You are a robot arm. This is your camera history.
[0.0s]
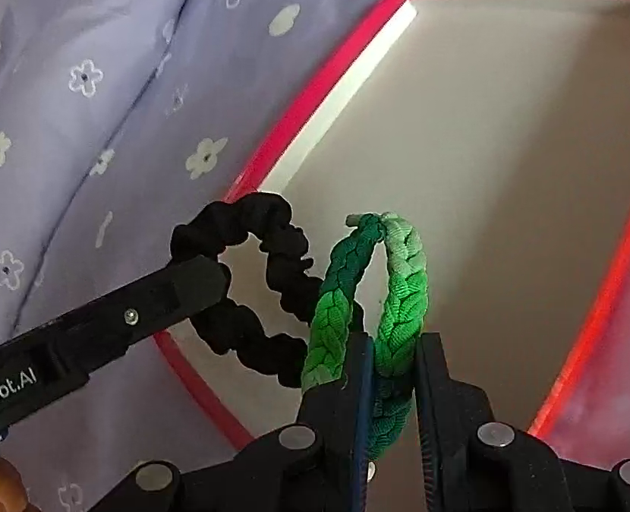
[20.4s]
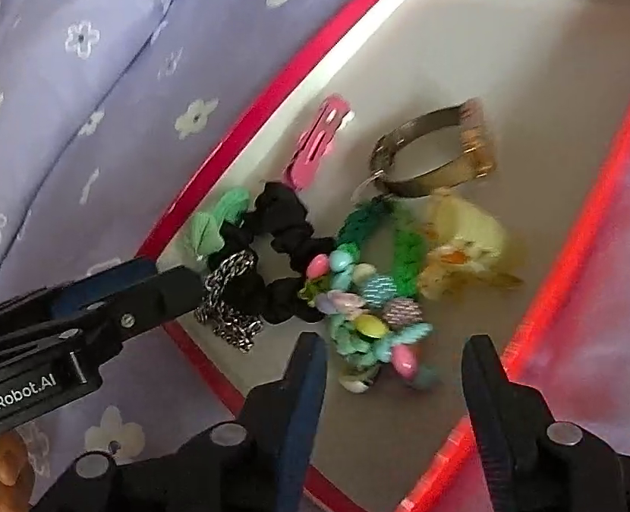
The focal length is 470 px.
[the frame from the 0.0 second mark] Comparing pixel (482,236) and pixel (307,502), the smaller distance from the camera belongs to pixel (307,502).
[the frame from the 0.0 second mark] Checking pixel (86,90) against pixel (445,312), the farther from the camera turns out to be pixel (86,90).
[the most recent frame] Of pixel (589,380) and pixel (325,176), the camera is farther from pixel (325,176).
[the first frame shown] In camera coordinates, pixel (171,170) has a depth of 395 millimetres.
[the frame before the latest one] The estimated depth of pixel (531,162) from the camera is 189 millimetres.
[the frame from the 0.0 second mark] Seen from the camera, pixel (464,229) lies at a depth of 196 millimetres.
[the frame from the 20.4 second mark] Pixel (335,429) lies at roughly 172 millimetres from the camera.
